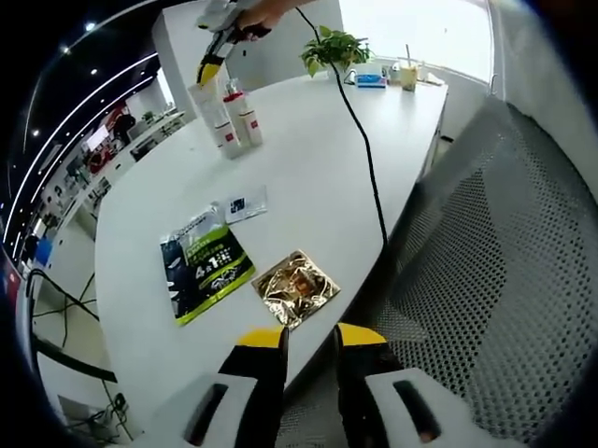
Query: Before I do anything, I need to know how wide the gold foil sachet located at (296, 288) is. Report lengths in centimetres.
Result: Around 6.2cm.
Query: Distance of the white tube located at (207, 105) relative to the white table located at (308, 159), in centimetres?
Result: Around 23.8cm.
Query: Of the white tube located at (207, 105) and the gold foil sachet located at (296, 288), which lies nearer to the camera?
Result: The gold foil sachet.
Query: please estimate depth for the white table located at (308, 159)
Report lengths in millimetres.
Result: Around 317mm.
